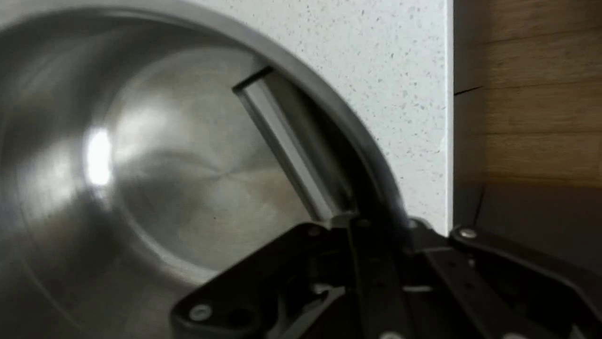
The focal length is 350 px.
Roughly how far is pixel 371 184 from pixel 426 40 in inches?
8.66

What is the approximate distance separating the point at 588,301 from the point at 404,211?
52mm

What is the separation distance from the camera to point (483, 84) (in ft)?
3.398

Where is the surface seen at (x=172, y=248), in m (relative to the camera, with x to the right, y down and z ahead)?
(-0.083, 0.051, 0.226)

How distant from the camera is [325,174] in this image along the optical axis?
5.79 inches

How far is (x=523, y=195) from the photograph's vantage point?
3.071 feet

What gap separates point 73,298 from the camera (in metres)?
0.197

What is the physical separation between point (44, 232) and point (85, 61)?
0.324 feet

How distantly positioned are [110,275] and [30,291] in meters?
0.038

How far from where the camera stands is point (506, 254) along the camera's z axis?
0.108 m

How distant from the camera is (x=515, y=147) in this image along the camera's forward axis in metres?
1.039

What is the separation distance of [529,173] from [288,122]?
44.33 inches

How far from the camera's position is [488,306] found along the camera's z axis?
7.9cm

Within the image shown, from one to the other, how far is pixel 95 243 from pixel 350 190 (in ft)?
0.526

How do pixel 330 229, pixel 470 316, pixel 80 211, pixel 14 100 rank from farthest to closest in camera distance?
pixel 80 211
pixel 14 100
pixel 330 229
pixel 470 316

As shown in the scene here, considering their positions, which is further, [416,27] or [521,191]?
[521,191]

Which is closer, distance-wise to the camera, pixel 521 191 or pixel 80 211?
pixel 80 211

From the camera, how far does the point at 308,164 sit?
0.479ft

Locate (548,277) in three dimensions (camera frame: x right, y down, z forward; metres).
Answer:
(0.070, 0.030, 0.098)

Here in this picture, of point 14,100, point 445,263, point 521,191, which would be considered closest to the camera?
point 445,263

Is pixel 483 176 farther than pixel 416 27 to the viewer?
Yes

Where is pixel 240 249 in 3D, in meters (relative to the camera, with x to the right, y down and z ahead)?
(-0.038, 0.050, 0.219)

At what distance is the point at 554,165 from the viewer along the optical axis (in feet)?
3.269
